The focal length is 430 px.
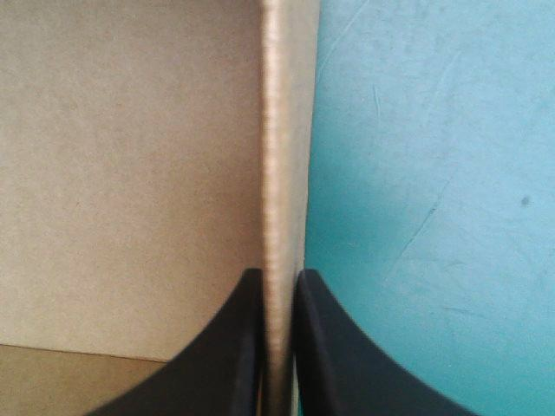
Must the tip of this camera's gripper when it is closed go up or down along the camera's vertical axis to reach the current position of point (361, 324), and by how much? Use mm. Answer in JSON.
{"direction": "down", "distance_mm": 31}

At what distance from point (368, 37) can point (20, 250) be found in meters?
0.191

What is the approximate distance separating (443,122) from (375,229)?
5.4cm

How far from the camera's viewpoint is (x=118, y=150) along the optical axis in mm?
195

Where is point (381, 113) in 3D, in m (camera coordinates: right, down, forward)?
(0.046, -0.032, 0.186)

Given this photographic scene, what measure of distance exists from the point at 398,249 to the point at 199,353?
13.3cm

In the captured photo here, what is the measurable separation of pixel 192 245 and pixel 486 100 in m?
0.143

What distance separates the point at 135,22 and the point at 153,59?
1.7 cm

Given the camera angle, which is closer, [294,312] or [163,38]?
[294,312]

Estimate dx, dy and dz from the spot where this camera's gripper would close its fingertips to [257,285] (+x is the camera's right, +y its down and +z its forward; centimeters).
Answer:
(-0.6, -0.8, -1.6)

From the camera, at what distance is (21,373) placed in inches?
7.78

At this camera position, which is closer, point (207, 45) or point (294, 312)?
point (294, 312)

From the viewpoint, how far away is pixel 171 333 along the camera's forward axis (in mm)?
205

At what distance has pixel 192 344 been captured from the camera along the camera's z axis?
81 mm

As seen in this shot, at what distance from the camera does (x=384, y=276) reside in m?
0.194

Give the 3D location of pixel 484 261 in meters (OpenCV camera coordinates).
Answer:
(0.090, 0.032, 0.188)

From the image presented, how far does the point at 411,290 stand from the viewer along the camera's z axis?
0.193 m

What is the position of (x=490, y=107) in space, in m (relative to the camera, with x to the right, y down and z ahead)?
(0.090, -0.034, 0.181)

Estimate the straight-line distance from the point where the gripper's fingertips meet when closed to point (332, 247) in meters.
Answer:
0.077

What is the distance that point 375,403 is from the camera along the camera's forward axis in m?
0.062

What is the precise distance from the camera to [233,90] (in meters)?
0.183

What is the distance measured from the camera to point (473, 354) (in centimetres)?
19.3

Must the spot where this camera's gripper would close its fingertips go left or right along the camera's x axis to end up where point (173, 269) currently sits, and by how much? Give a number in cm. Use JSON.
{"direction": "left", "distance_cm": 5.0}
